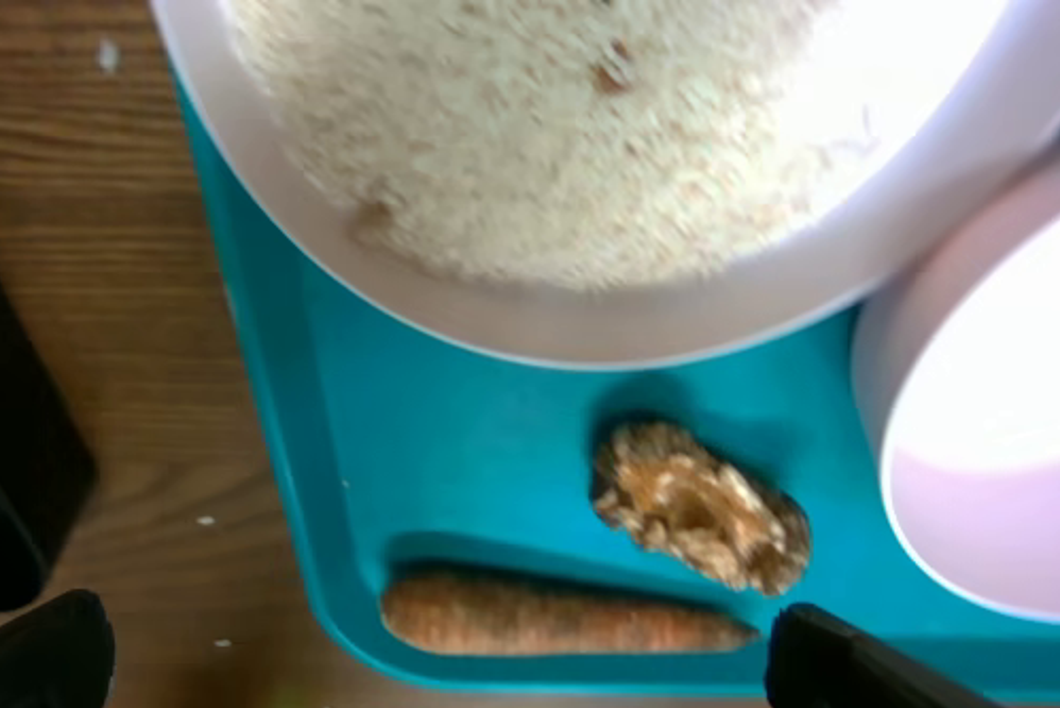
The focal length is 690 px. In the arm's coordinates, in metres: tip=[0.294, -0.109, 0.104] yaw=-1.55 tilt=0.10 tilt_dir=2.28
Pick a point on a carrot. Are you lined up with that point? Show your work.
Carrot: pixel (470, 613)
Where the gripper would land: (467, 341)
Offset right in the image ≈ 0.004 m
Offset up in the image ≈ -0.104 m
Image right, in the arm's axes = (cos(yaw), sin(yaw)) = (cos(-1.55), sin(-1.55)) = (0.021, -1.000)
Image up, in the arm's axes = (-sin(yaw), cos(yaw)) = (1.000, 0.021)
Move = offset right · image right + offset up · image up = 0.004 · (0.021, -1.000) + (-0.104) · (1.000, 0.021) = (-0.104, -0.006) m
Target = tip + move = (0.294, -0.109) + (-0.104, -0.006) = (0.190, -0.115) m
Distance to move = √((-0.104)² + (-0.006)²) = 0.104 m
Lined up (within 0.02 m)? 0.104 ≥ 0.02, so no
